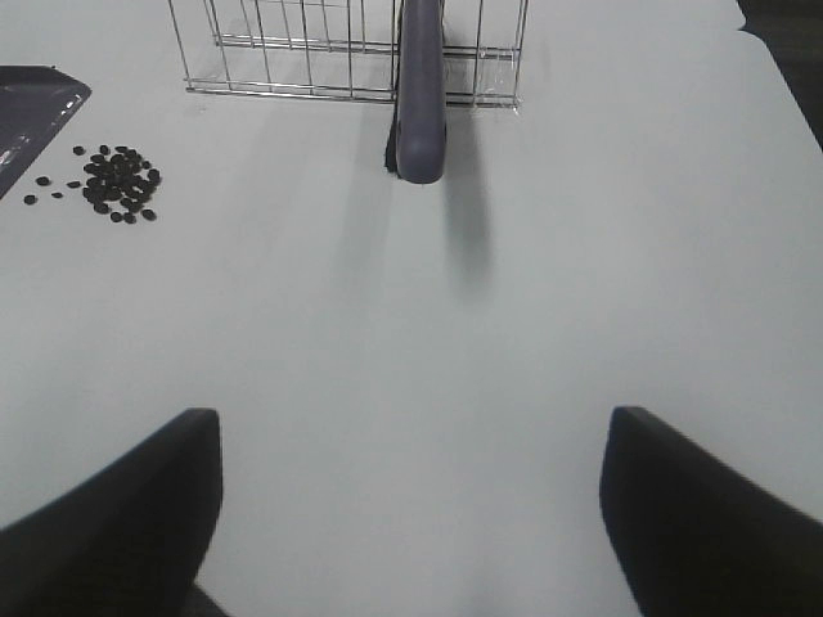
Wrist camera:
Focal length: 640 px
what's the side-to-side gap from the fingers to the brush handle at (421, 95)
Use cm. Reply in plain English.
The side-to-side move that centers the gripper on the brush handle at (421, 95) is 1.1 cm right.
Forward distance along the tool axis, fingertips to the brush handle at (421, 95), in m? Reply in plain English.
The gripper's remaining advance to be level with the brush handle at (421, 95) is 0.266 m.
